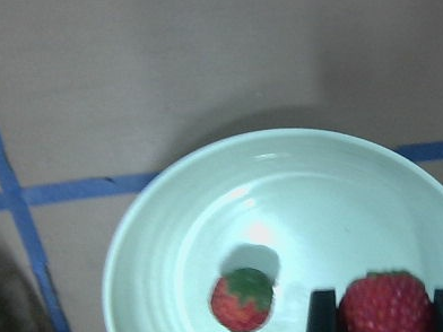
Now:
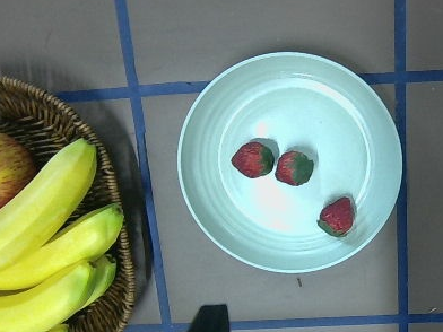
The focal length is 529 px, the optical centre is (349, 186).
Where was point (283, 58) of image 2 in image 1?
[274, 138]
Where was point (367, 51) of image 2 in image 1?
[423, 105]
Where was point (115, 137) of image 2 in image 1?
out of view
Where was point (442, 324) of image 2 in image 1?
out of view
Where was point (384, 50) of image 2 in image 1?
out of view
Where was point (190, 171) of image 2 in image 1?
[130, 329]
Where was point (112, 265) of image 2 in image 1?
out of view
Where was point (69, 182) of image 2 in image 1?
out of view
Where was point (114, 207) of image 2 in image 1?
out of view
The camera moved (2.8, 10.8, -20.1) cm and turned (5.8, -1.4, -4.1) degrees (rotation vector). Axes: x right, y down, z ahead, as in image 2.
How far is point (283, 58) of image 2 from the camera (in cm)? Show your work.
Match in image 1: (274, 138)
Lens distortion: small
Without the rotation = (274, 138) rotated by (-5.8, 1.4, 4.1) degrees = (289, 187)
Disparity in y = 187 - 58 = 129 px
Pixels from centre = 187 - 186 = 1 px
Depth = (focal length × move down - pixels from centre × move ahead) / disparity = (529 × 10.8 - 1 × (-20.1)) / 129 = (5713.2 - (-20.1)) / 129 = 5733.3 / 129 = 44.4 cm
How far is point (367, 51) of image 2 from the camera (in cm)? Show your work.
Match in image 1: (423, 105)
Lens distortion: small
Without the rotation = (423, 105) rotated by (-5.8, 1.4, 4.1) degrees = (439, 165)
Disparity in y = 165 - 51 = 114 px
Pixels from centre = 165 - 186 = -21 px
Depth = (focal length × move down - pixels from centre × move ahead) / disparity = (529 × 10.8 - (-21) × (-20.1)) / 114 = (5713.2 - 422.1) / 114 = 5291.1 / 114 = 46.4 cm
